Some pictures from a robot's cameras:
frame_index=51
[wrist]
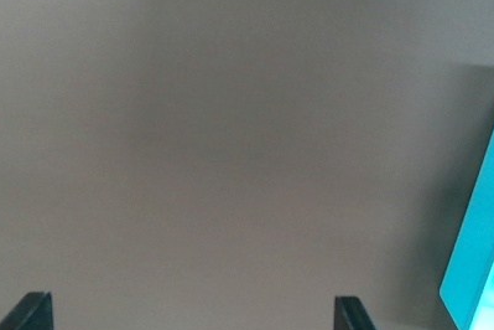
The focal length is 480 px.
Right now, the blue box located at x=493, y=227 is 44.9 cm from the gripper tips.
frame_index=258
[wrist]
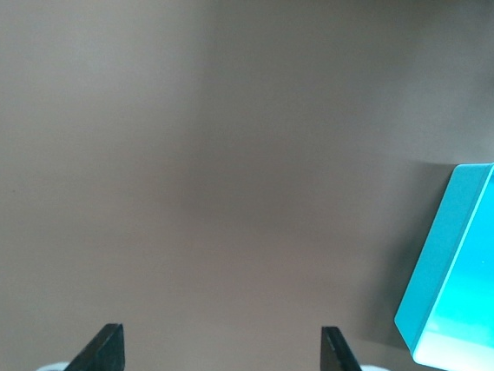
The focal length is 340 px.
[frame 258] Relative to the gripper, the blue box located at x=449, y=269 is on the right.
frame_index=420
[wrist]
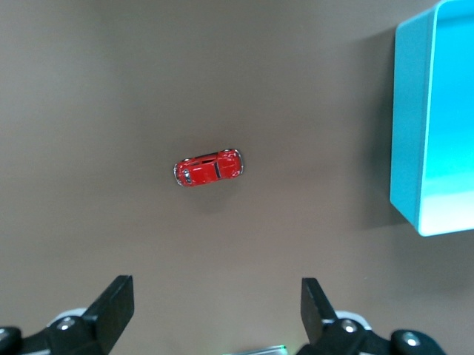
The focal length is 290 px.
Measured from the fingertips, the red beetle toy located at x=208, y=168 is 29.7 cm away.
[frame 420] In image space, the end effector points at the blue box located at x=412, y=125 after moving up.
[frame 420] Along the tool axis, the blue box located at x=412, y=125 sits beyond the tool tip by 25.8 cm.
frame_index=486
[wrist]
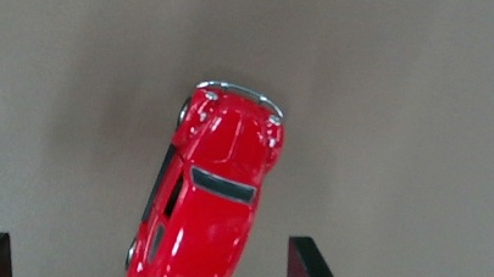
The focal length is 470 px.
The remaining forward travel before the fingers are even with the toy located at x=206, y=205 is 2.3 cm.
